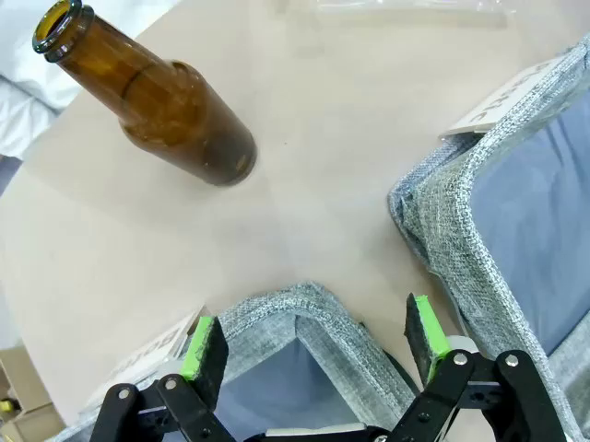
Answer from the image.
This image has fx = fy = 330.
the surface at (64,298) range from camera = 28.2 cm.
the surface at (317,240) depth = 24.7 cm.
the surface at (323,27)–the surface at (143,168) distance = 20.5 cm.
greater camera distance (the surface at (443,288), the surface at (148,311)) = The surface at (148,311).
the surface at (143,168) camera range = 27.6 cm.
